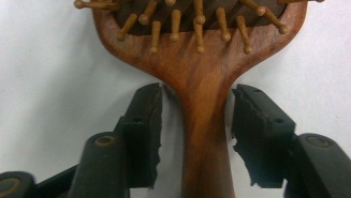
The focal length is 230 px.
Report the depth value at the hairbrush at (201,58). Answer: 8.0 centimetres
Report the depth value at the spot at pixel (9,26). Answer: 10.6 centimetres
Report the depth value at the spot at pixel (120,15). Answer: 7.5 centimetres
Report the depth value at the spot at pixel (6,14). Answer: 10.5 centimetres
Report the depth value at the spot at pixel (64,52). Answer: 10.8 centimetres
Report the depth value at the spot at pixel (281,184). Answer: 7.3 centimetres
